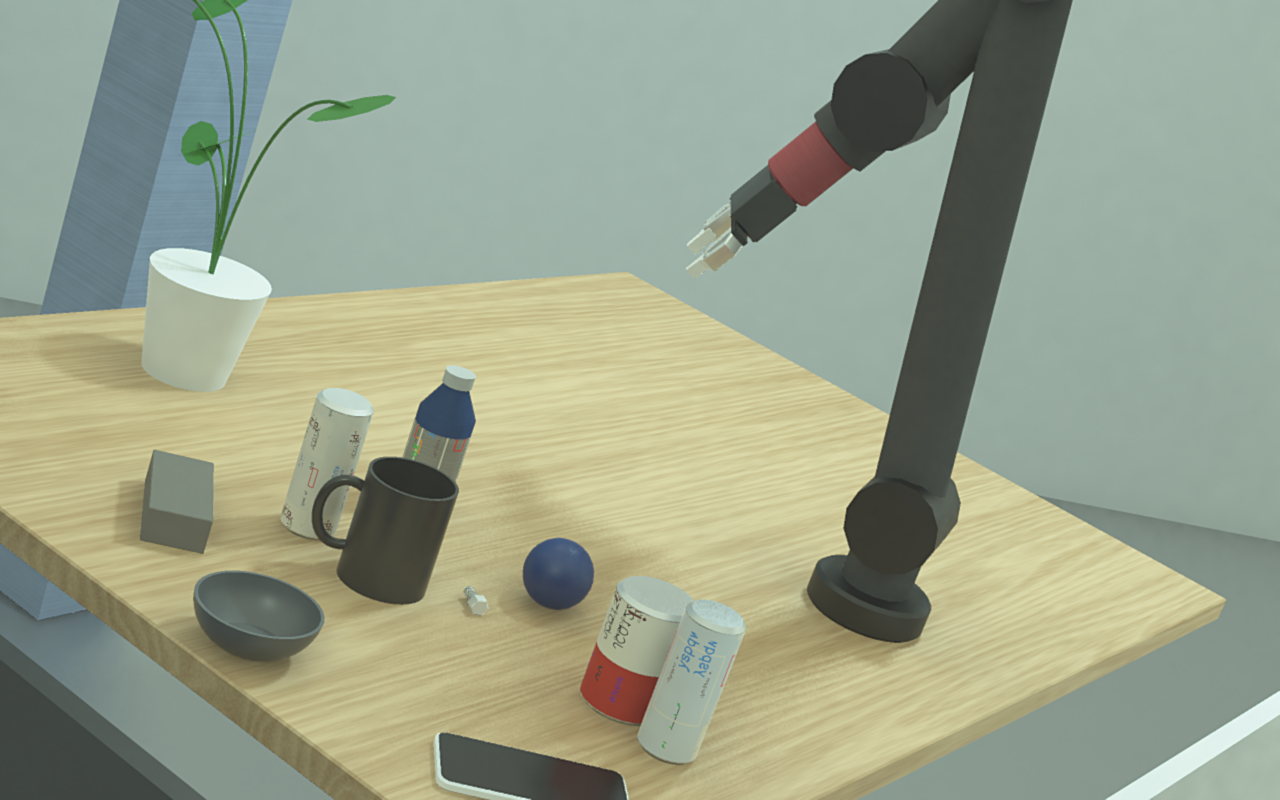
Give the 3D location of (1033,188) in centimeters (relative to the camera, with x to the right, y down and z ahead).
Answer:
(92.0, -49.4, 501.6)

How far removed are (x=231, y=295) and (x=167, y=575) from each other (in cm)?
42.4

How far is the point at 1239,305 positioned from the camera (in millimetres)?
5346

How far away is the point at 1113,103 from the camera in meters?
4.986

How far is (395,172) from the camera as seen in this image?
451.4 centimetres

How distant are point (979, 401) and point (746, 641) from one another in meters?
3.244

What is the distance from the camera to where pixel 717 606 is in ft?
5.857

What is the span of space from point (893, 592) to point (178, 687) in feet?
4.601

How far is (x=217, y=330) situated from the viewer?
215.8 centimetres

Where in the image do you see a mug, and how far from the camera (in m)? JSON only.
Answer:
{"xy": [391, 528], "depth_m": 1.870}

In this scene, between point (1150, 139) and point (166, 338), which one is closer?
point (166, 338)

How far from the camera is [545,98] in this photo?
4.547 meters

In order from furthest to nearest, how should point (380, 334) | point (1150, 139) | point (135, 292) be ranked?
point (1150, 139), point (135, 292), point (380, 334)

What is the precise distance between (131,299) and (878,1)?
7.110ft

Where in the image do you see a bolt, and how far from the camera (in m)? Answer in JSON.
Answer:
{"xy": [475, 601], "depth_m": 1.926}

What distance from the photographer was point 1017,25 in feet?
6.624

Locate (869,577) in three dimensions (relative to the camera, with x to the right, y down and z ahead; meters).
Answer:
(0.234, 0.181, 2.184)

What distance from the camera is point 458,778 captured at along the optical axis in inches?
64.78

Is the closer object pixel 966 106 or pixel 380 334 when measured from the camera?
pixel 966 106
